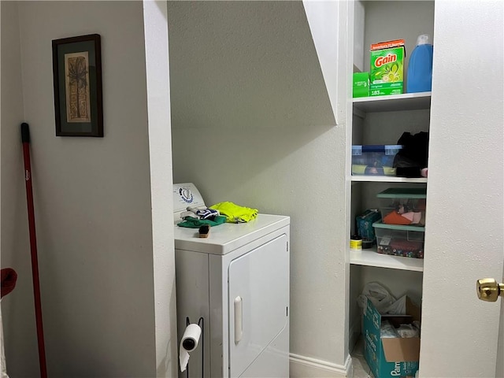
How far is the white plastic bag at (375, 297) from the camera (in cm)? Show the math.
Endpoints: (358, 299), (395, 299)
Physical size ≈ 24.7 cm
Size in the image = 395 - 358 = 37 px
Focal length ≈ 360 px
Distance from the camera = focal length · physical size / size in the image = 360 · 24.7 / 37 = 240.3 cm
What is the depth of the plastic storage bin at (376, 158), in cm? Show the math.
Endpoints: (351, 148), (401, 148)
Physical size ≈ 28.2 cm
Size in the image = 401 - 351 = 50 px
Distance from the camera = focal length · physical size / size in the image = 360 · 28.2 / 50 = 203.0 cm
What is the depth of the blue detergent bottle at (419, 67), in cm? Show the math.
Endpoints: (421, 34), (418, 92)
Physical size ≈ 29.7 cm
Size in the image = √((421 - 418)² + (92 - 34)²) = 58 px
Distance from the camera = focal length · physical size / size in the image = 360 · 29.7 / 58 = 184.3 cm
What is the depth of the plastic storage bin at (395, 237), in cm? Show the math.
Endpoints: (374, 235), (424, 242)
Physical size ≈ 28.8 cm
Size in the image = √((424 - 374)² + (242 - 235)²) = 50 px
Distance from the camera = focal length · physical size / size in the image = 360 · 28.8 / 50 = 207.4 cm
